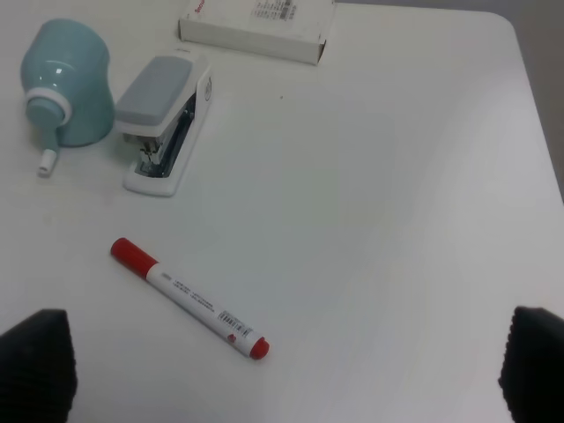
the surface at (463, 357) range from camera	14.4 inches
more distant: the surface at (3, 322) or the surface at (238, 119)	The surface at (238, 119)
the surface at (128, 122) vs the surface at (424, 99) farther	The surface at (424, 99)
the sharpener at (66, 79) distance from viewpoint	16.9 inches
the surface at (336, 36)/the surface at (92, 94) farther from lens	The surface at (336, 36)
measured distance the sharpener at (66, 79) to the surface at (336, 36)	11.5 inches
